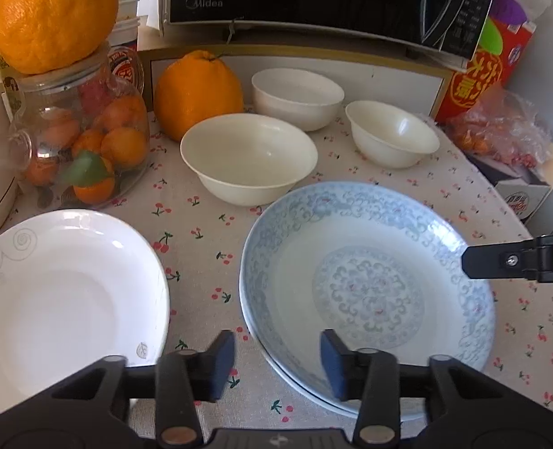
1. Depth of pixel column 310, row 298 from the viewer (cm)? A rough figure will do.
about 22 centimetres
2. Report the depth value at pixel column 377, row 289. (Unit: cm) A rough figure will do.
about 23 centimetres
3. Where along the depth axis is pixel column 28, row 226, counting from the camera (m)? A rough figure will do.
about 0.20 metres
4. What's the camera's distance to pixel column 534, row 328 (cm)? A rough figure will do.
about 23 centimetres
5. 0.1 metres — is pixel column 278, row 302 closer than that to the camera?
no
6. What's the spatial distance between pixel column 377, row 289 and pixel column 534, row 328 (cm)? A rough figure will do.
about 17 centimetres
